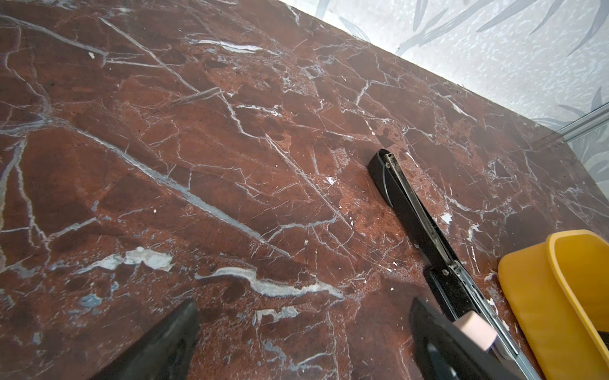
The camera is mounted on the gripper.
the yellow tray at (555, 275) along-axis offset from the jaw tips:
8.8 cm
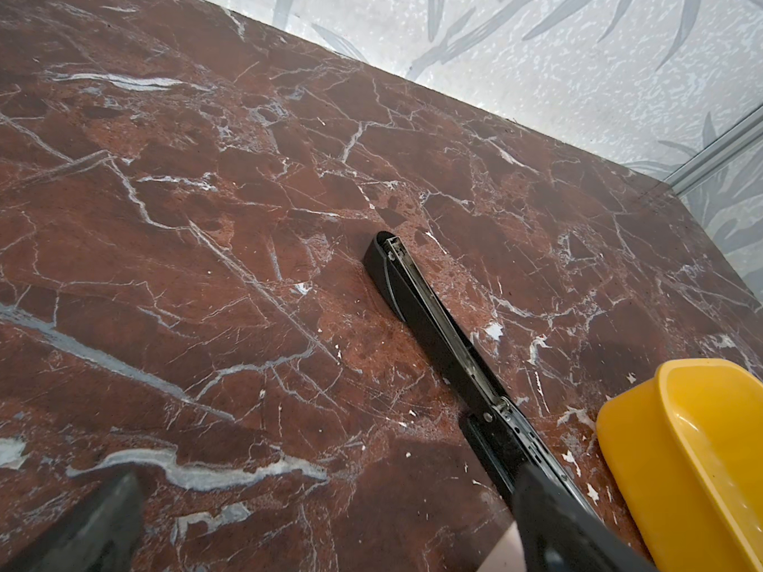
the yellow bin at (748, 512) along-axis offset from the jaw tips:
13.5 cm
